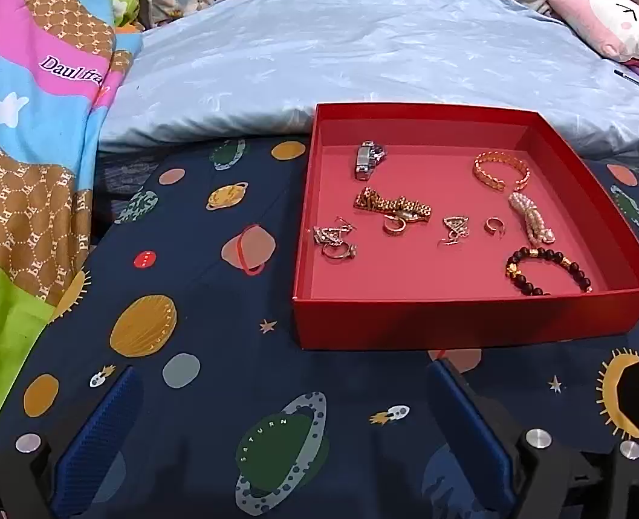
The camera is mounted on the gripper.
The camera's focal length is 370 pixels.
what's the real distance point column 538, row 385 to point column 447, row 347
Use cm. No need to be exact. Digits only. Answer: 6
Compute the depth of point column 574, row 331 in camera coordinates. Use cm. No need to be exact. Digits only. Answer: 19
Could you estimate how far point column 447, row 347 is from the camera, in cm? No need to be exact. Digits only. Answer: 21
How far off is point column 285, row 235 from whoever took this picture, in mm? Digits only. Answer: 286
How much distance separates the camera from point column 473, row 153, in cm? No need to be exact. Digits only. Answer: 35
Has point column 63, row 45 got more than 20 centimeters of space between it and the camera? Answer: yes
